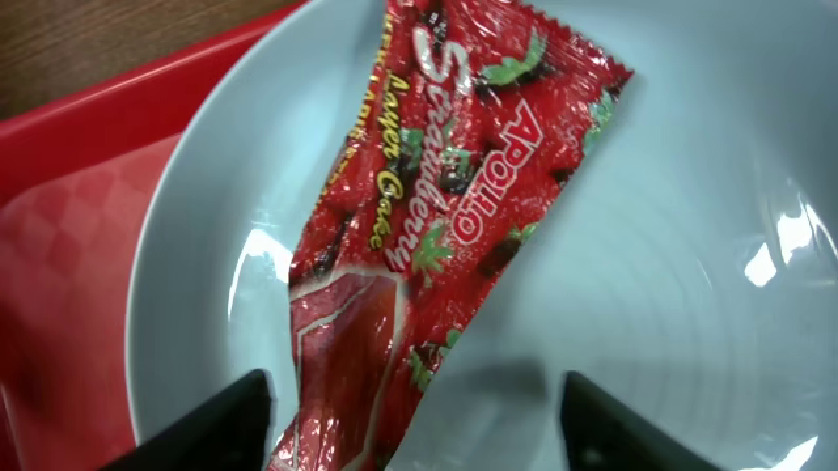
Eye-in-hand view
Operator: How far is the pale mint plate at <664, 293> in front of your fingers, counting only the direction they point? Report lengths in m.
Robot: About 0.012 metres.
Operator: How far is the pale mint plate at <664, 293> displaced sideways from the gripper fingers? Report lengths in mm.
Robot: Right: 58 millimetres.
